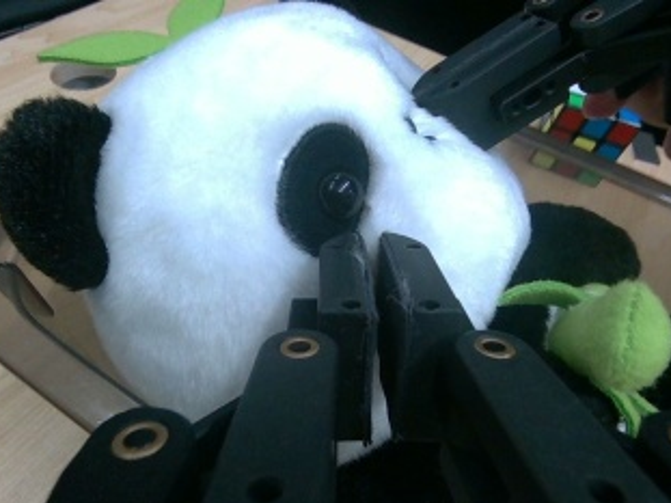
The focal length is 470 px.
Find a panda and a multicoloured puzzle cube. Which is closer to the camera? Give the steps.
Panda: pixel (175, 191), depth ≈ 12.2 cm
Multicoloured puzzle cube: pixel (603, 134), depth ≈ 33.8 cm
Comparison: 12.2 < 33.8
Answer: panda
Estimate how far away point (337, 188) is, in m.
0.122
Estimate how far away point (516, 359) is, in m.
0.065
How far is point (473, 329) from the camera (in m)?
0.076
